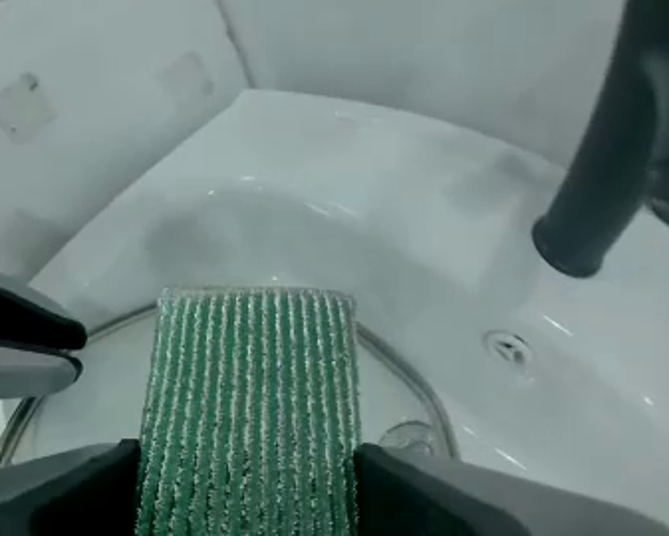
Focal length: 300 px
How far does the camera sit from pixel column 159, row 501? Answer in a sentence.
The camera is 5.9cm from pixel column 159, row 501.
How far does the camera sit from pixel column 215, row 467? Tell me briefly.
6.9cm from the camera.
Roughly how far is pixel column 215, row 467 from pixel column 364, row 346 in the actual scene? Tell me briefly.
Straight line: 20.5cm.
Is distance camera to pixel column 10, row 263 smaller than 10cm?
No.
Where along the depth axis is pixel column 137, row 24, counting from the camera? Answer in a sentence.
It's about 23.1cm away.
